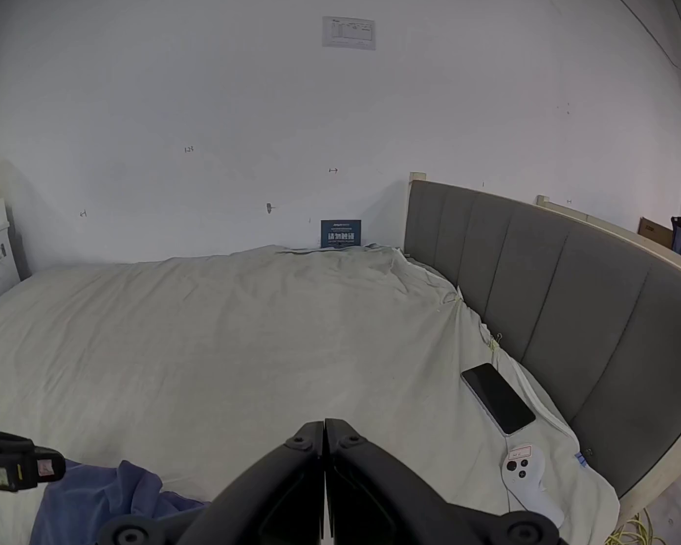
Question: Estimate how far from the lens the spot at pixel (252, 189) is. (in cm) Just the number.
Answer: 110.6

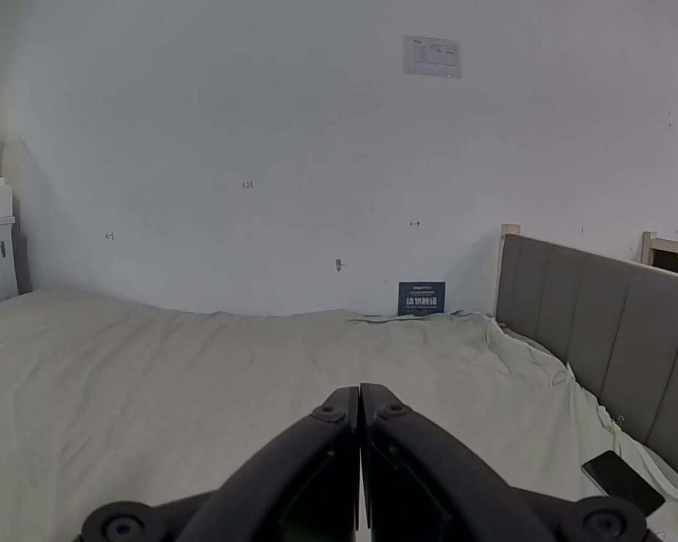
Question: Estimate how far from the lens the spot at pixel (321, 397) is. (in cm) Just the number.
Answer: 67.7

